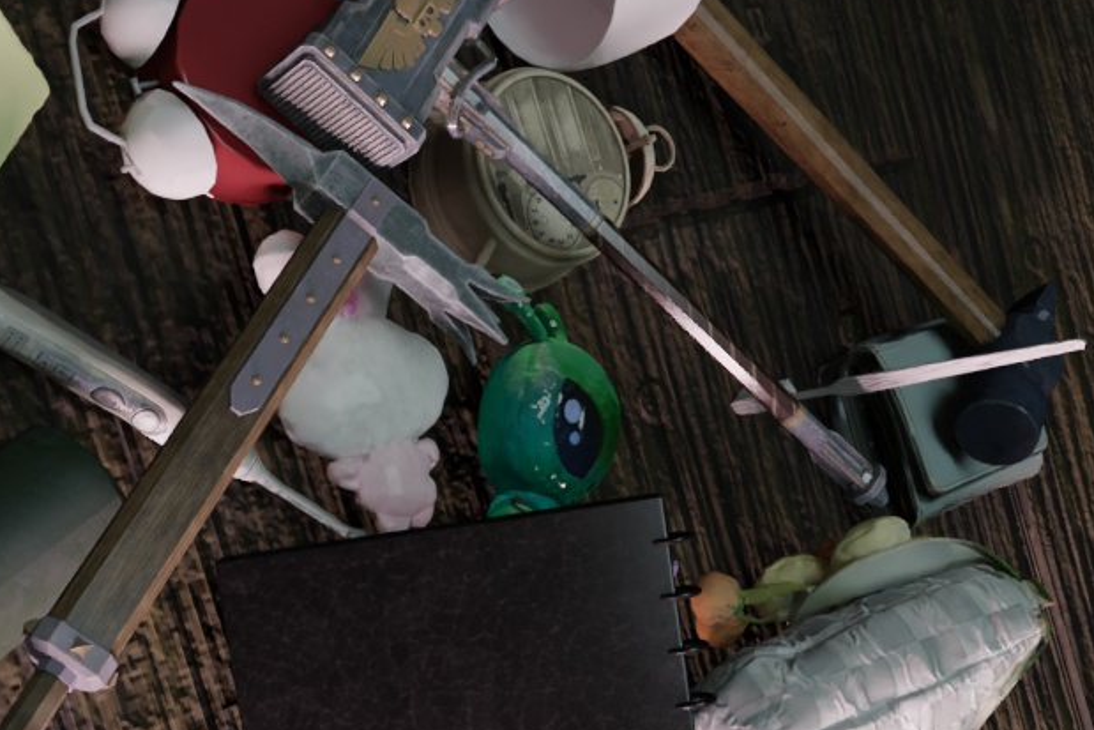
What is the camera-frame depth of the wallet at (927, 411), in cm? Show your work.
Edge pixels: (872, 337), (988, 495)
True span parallel to the image plane ≈ 10.2 cm
Span in pixels = √((988 - 872)² + (495 - 337)²) = 196 px
Focal length ≈ 1620 px
Distance from the camera = focal length · true span / span in pixels = 1620 · 10.2 / 196 = 84.3 cm
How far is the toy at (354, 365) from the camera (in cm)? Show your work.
Edge pixels: (270, 236), (424, 526)
True span parallel to the image plane ≈ 12.8 cm
Span in pixels = √((424 - 270)² + (526 - 236)²) = 328 px
Distance from the camera = focal length · true span / span in pixels = 1620 · 12.8 / 328 = 63.2 cm
